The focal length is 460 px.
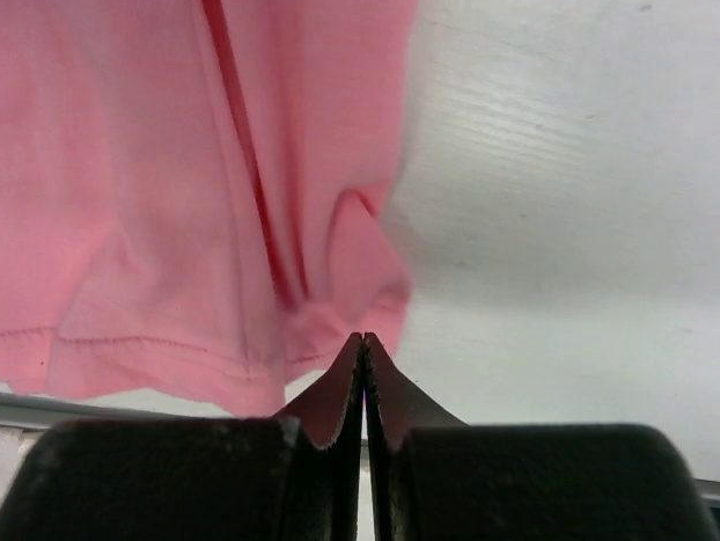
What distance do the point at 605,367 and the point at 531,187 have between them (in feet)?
0.324

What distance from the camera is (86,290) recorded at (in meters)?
0.161

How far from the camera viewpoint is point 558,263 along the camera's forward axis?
0.550 feet

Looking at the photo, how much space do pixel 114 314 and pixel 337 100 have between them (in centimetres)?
10.7

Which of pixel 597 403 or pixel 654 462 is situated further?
pixel 597 403

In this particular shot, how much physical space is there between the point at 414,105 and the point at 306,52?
0.035m

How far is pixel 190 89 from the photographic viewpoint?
0.129 metres

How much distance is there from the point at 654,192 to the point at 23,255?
0.221 m

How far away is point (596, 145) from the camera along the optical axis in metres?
0.143

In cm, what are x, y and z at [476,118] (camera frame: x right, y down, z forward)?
(3.6, -4.6, 13.9)

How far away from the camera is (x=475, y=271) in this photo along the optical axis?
0.170m

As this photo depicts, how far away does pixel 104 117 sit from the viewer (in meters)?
0.134

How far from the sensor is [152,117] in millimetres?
132

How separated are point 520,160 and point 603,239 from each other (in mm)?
46

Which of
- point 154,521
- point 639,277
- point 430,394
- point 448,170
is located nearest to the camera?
point 154,521

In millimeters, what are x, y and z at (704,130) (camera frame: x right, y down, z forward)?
(108, -44, 140)

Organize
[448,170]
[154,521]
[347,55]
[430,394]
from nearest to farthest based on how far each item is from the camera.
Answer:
1. [154,521]
2. [347,55]
3. [448,170]
4. [430,394]

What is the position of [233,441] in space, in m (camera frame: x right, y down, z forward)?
(-0.009, 0.012, 0.032)

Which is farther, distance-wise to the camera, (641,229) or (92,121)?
(641,229)

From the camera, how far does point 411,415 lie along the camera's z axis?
8.4cm

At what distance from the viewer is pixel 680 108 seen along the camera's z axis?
136mm

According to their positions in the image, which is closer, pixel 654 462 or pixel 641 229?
pixel 654 462
